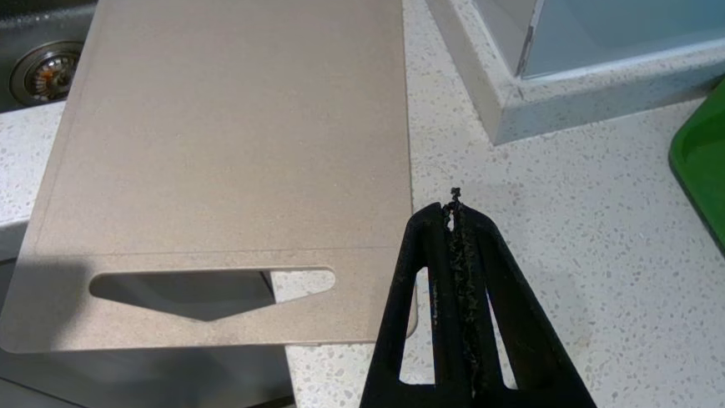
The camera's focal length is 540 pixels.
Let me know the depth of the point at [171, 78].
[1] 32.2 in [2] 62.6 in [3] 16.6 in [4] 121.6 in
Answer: 3
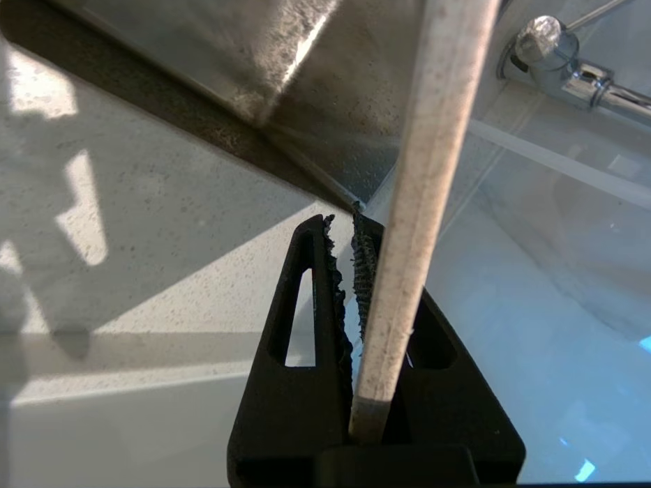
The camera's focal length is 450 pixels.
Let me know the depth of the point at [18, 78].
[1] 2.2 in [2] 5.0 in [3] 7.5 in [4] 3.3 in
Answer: 3
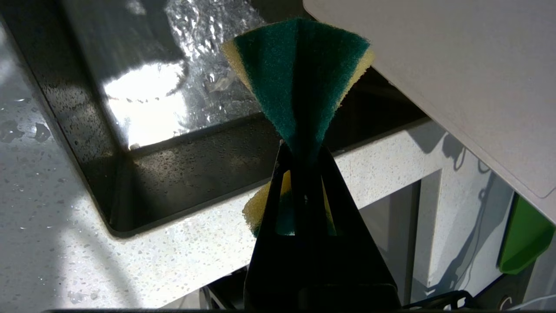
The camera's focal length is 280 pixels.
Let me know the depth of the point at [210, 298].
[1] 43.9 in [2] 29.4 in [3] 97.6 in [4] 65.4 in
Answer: 2
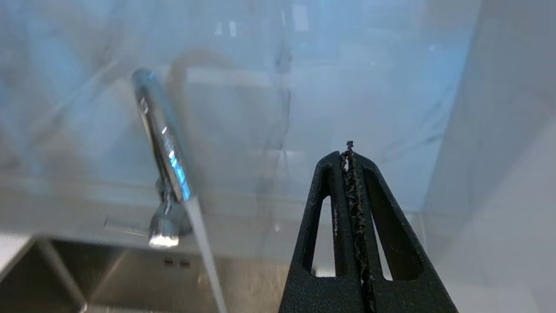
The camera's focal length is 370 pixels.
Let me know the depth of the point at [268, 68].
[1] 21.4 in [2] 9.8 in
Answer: 1
